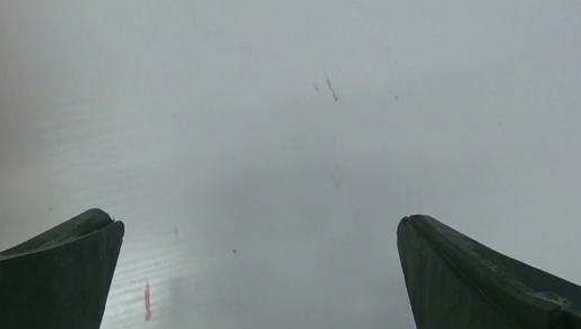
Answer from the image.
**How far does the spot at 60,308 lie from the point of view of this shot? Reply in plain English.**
The spot at 60,308 lies at roughly 10.6 centimetres from the camera.

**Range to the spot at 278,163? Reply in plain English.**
Relative to the camera, the spot at 278,163 sits at a depth of 25.5 centimetres.

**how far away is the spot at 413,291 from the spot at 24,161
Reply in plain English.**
The distance separating the spot at 24,161 and the spot at 413,291 is roughly 19.9 centimetres.

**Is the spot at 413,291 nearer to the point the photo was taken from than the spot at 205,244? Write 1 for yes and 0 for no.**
1

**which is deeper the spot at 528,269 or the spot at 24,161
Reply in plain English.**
Of the spot at 528,269 and the spot at 24,161, the more distant from the viewpoint is the spot at 24,161.

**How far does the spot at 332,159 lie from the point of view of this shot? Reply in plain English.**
The spot at 332,159 appears at a camera distance of 25.9 centimetres.

